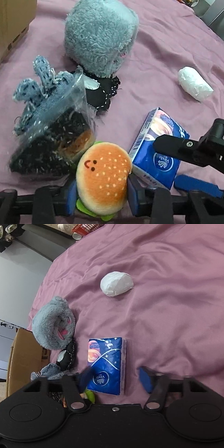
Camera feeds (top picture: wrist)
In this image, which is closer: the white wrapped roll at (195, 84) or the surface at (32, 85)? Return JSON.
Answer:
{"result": "surface at (32, 85)"}
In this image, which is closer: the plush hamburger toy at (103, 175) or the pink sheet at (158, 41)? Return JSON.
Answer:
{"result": "plush hamburger toy"}
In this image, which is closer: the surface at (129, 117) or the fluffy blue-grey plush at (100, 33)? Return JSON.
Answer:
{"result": "fluffy blue-grey plush at (100, 33)"}
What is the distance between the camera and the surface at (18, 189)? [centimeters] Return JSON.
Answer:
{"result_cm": 12.4}
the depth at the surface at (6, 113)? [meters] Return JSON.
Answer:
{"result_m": 0.155}
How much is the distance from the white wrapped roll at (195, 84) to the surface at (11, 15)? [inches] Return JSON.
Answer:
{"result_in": 8.8}
